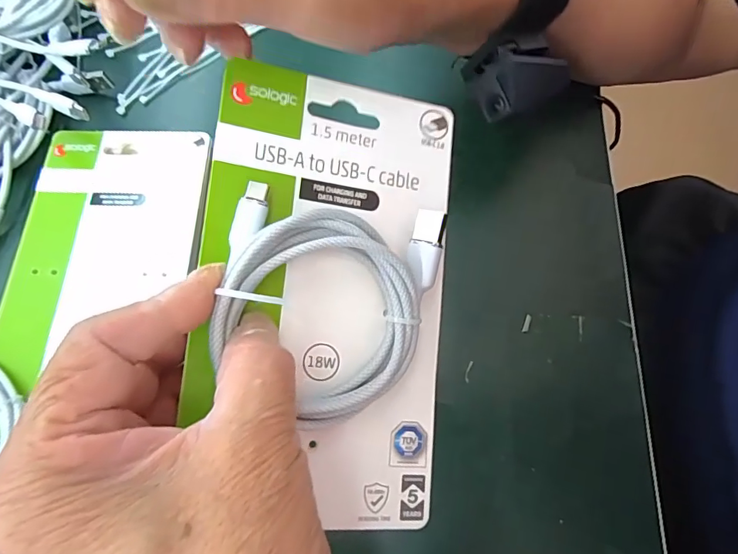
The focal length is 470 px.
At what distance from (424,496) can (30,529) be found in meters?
0.13

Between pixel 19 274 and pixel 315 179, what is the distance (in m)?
0.19

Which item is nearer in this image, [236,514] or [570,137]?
[236,514]

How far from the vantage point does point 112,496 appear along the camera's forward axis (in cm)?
11.6

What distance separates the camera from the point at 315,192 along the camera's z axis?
7.57 inches

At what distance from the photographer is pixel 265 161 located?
0.611 ft

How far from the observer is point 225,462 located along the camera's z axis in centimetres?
12.1

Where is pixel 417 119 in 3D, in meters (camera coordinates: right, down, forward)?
(0.022, -0.070, 0.209)

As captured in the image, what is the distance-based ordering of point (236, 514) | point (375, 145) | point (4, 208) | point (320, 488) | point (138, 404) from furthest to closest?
point (4, 208), point (375, 145), point (320, 488), point (138, 404), point (236, 514)

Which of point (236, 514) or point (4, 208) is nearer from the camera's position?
point (236, 514)

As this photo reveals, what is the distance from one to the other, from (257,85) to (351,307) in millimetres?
97

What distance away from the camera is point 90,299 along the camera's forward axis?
25.2 cm

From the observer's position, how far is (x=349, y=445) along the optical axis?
0.19 metres

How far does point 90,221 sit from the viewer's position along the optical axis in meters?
0.27

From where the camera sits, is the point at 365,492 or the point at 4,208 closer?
the point at 365,492

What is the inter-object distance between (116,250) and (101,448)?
0.566 feet

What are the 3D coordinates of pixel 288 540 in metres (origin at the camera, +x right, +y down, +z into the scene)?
(-0.020, 0.067, 0.119)

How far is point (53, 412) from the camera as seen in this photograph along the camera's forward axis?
0.393 ft

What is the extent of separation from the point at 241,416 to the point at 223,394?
13 millimetres

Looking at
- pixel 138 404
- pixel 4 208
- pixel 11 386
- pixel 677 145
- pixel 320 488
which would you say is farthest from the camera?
pixel 677 145

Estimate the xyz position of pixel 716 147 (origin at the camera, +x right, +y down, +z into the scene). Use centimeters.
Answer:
(87.9, -32.8, 118.4)

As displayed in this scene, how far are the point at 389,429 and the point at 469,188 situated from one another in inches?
7.46

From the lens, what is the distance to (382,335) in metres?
0.20
